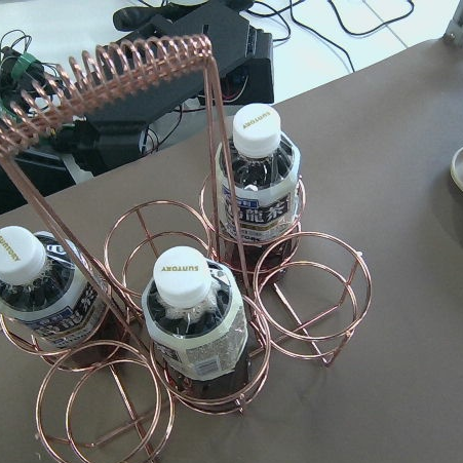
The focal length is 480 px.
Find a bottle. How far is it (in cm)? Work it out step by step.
Pixel: (193, 308)
Edge pixels: (149, 333), (245, 311)
Apparent span = √((245 − 149)² + (333 − 311)²) = 98 px
True span ≈ 6.0 cm
Distance = focal length × true span ÷ apparent span = 480 × 6.0 ÷ 98 = 29.4 cm
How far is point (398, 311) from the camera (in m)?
0.46
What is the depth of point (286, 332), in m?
0.38
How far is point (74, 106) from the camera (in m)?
0.17
